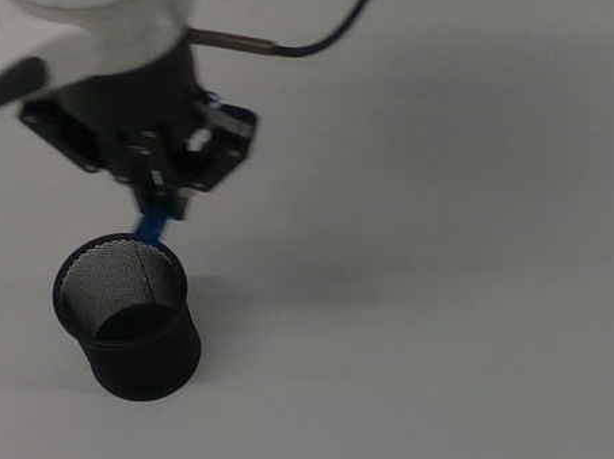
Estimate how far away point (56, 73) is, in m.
0.555
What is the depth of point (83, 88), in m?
0.594
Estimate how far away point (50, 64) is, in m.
0.549
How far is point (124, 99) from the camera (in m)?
0.599
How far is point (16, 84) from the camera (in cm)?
54.9
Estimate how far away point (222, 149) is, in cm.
67.0
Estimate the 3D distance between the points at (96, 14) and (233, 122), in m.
0.141
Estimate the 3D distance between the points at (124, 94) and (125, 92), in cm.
0.1
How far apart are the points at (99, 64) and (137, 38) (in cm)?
2.3
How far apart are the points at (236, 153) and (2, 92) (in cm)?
14.8
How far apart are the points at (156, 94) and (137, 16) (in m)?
0.066
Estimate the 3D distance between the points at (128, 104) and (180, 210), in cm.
14.3
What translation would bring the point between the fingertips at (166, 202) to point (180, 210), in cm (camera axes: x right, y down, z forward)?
1.2, 0.7, -1.3
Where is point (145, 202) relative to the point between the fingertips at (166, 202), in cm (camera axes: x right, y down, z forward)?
-0.9, 0.2, -1.7
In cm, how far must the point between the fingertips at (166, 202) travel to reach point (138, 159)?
4.6
